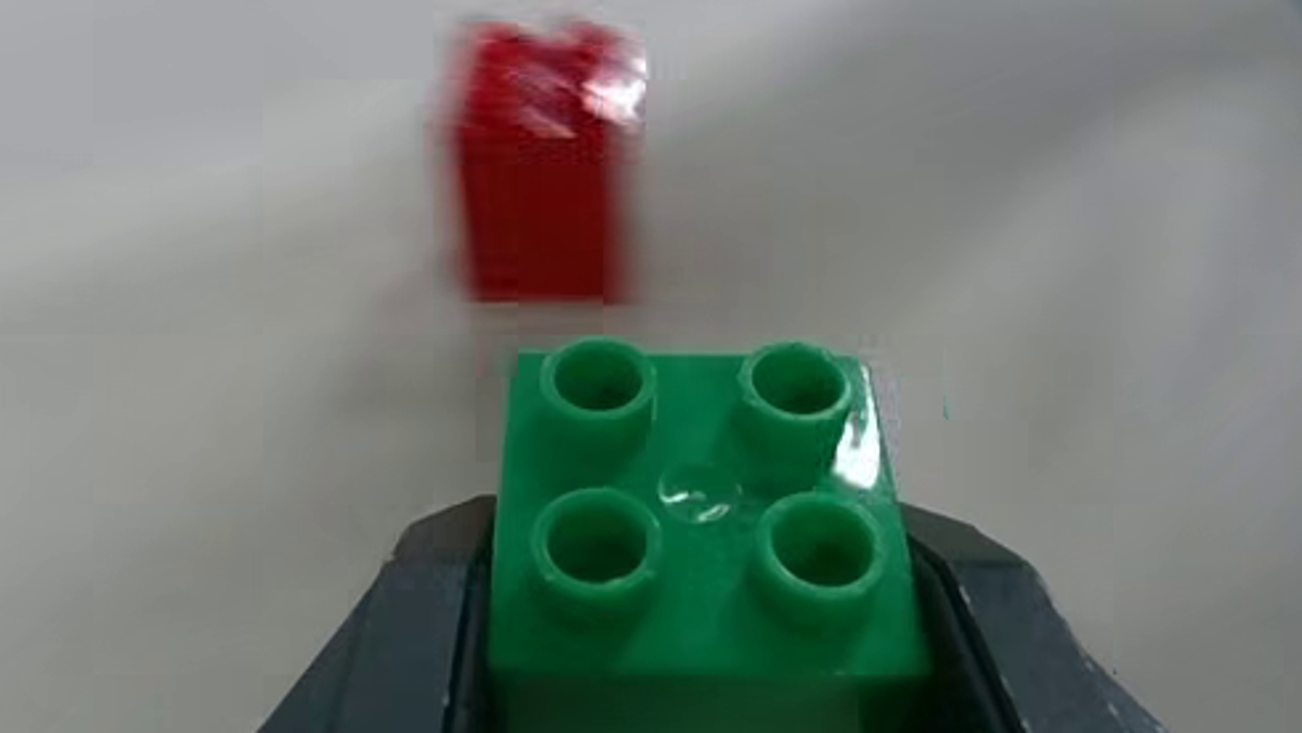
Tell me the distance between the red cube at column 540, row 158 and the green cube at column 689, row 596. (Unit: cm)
I get 12.0 centimetres.
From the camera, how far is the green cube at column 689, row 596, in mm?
It's about 78 millimetres away.
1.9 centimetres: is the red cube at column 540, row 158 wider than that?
yes
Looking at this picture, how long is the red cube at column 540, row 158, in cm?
That's around 4.8 centimetres.
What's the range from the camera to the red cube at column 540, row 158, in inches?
About 7.1 inches.
